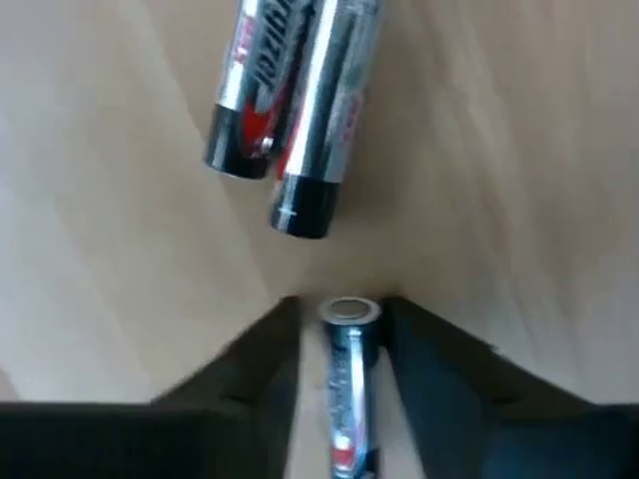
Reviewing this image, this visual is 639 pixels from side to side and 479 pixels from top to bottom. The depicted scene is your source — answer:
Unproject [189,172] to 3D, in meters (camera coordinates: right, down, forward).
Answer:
(-0.027, -0.014, 0.088)

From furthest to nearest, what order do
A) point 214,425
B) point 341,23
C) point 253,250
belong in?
1. point 253,250
2. point 341,23
3. point 214,425

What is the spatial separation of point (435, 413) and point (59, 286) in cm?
8.7

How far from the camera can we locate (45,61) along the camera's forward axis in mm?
82

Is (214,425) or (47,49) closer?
(214,425)

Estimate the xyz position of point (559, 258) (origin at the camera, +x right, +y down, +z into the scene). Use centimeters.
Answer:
(4.9, 0.4, 8.9)

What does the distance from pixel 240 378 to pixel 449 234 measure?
5.1cm

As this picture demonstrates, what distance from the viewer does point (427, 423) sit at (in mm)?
81

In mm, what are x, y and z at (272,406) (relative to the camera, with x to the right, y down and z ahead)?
(-7, 24, 62)

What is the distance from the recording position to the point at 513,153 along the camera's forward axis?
0.271 ft

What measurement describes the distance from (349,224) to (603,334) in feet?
0.201

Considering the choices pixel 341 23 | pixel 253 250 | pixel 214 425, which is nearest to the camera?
pixel 214 425

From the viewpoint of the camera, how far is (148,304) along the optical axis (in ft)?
0.323

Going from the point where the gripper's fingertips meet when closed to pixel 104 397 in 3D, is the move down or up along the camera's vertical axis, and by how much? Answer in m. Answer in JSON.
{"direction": "down", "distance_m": 0.020}

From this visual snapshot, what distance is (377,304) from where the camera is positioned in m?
0.094

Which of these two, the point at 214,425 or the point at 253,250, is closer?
the point at 214,425

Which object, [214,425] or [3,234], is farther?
[3,234]

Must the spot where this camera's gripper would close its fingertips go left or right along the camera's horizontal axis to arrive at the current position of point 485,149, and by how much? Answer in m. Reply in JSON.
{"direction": "right", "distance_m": 0.023}

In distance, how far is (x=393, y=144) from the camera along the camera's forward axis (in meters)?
0.083

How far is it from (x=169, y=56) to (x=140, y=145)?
18mm

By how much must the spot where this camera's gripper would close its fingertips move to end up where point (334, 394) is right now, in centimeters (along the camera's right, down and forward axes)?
(-0.5, 1.3, -1.8)

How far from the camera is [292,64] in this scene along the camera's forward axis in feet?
0.239

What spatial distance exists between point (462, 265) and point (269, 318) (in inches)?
1.64

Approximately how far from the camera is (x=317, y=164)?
0.242 ft

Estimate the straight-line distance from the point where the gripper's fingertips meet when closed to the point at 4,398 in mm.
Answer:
94

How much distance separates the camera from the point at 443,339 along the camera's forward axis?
0.080 meters

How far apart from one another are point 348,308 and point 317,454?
0.146 feet
